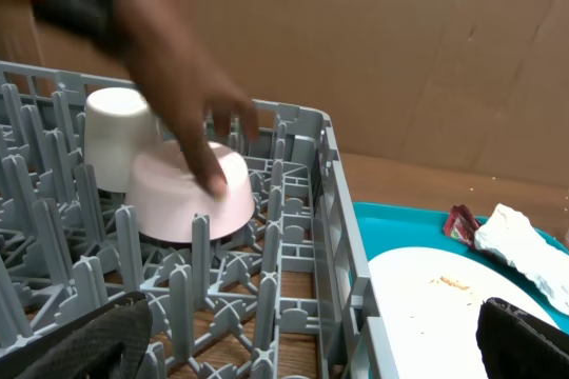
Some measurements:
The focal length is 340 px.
Query: In photo terms, if a rope tied to the plate @ (433, 285) is pulled leftwards, does the plate @ (433, 285) move away from the centre or toward the centre?
[a] toward the centre
[b] away from the centre
Result: [a]
Query: Suppose a robot must pull the white cup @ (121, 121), not push it, so it lines up with the image centre. Which side of the white cup should the gripper hold, right or left?
[a] right
[b] left
Result: [a]
